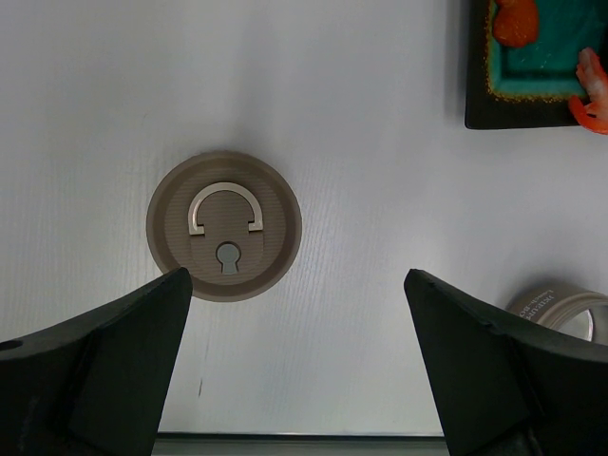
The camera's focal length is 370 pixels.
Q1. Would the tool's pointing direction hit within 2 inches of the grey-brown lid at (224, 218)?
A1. no

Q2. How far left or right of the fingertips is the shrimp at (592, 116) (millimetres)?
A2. Looks like 236 millimetres to the right.

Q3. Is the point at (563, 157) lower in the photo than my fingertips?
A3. No.

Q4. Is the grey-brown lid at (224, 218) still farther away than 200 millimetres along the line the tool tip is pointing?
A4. no

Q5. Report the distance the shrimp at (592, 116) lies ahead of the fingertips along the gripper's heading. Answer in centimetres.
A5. 18.7 centimetres ahead.

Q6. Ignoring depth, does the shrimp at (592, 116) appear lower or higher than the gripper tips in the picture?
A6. In the picture, the shrimp at (592, 116) appears higher than the gripper tips.

